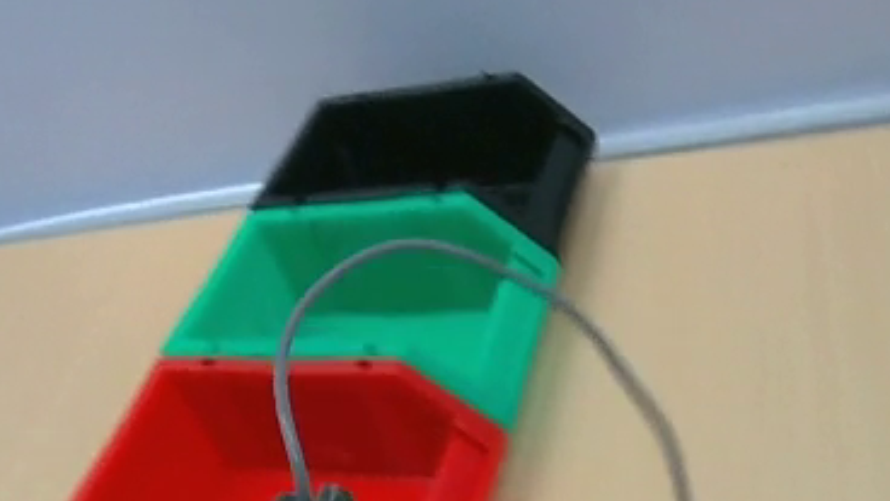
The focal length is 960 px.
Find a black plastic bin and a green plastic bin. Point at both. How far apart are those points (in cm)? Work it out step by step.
Black plastic bin: pixel (492, 136), depth ≈ 60.8 cm
Green plastic bin: pixel (426, 311), depth ≈ 55.9 cm
Difference in the image plane ≈ 12.4 cm
Depth difference = 60.8 - 55.9 = 4.9 cm
Total distance = √(difference in the image plane² + depth difference²) = √(12.4² + 4.9²) = 13.3 cm
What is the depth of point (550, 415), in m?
0.474
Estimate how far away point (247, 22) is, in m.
0.665
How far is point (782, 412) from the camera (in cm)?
42.8
